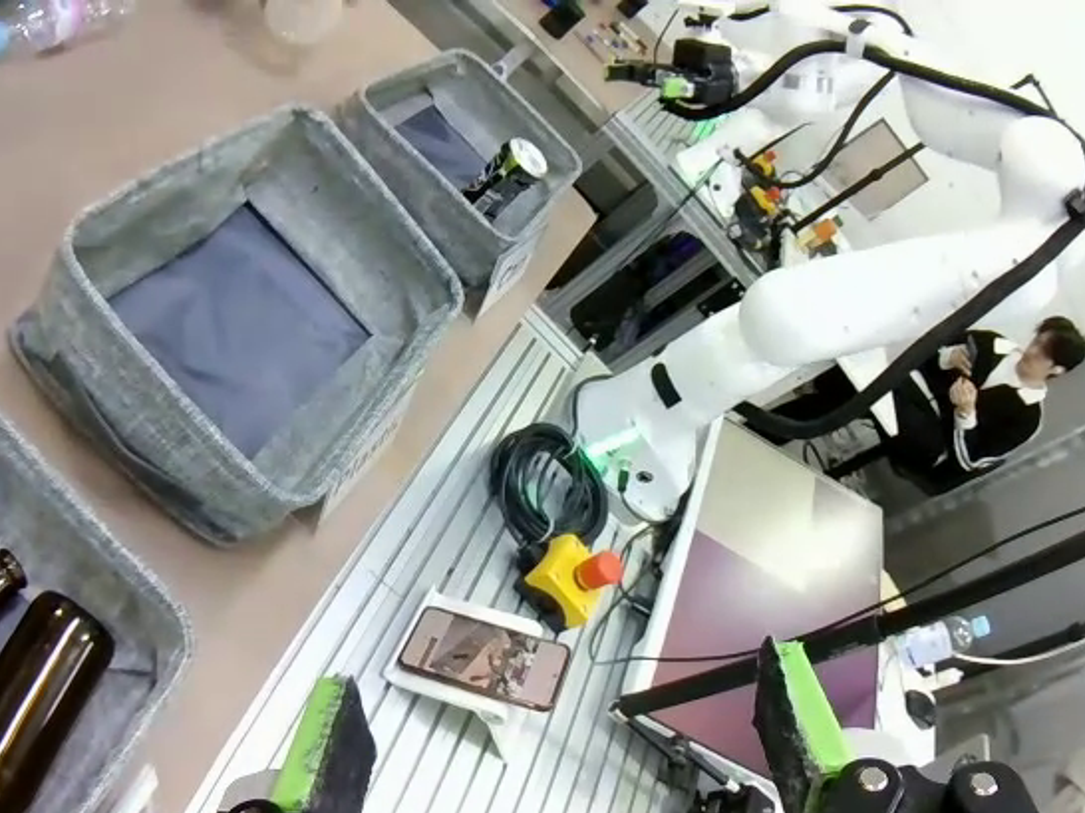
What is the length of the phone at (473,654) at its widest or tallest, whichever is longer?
I'd say 14.7 cm.

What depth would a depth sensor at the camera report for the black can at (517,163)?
Maybe 68.1 cm.

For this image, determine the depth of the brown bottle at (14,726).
27.4 cm from the camera.

